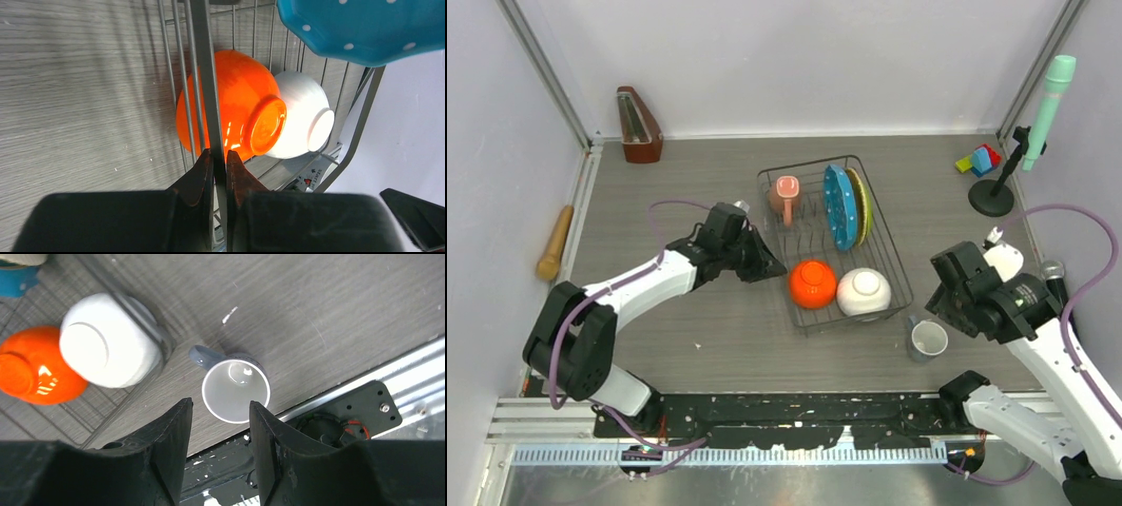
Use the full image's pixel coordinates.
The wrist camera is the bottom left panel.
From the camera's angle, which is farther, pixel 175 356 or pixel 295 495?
pixel 175 356

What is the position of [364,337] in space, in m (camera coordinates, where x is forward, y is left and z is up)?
(0.276, -0.172, 0.053)

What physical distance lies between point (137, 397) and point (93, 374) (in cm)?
10.6

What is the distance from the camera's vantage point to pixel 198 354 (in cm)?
24.3

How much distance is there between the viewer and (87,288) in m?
0.304

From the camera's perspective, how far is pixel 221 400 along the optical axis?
0.256 metres

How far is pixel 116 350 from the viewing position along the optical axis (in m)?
0.233

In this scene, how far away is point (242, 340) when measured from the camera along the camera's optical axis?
298 mm

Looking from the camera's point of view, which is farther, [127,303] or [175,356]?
[175,356]

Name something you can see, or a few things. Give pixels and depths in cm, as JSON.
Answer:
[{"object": "mug", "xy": [236, 392], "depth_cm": 29.0}]

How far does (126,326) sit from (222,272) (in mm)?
133

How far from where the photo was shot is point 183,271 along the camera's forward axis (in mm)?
281

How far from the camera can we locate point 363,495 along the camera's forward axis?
3.4 cm

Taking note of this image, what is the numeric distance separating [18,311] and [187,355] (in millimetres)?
259

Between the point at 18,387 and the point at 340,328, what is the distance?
395 millimetres

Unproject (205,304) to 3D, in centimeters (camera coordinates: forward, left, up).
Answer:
(29.0, 2.4, 9.7)

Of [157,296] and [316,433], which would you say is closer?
[316,433]

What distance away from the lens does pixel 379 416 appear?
0.967 ft
